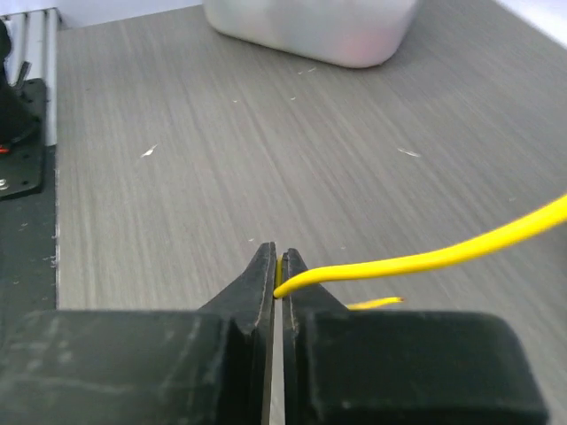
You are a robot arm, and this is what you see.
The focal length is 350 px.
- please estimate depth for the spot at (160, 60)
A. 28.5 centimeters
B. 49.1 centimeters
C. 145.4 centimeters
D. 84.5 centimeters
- B.
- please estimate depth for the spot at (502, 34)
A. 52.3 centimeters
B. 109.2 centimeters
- A.
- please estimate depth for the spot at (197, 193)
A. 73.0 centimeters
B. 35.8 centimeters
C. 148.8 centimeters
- B.
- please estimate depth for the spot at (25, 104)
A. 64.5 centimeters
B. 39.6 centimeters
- B.
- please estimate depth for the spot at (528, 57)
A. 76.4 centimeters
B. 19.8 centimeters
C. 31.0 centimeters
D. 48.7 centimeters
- D.
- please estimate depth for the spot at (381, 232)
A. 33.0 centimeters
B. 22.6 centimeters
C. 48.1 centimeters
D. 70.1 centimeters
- A.
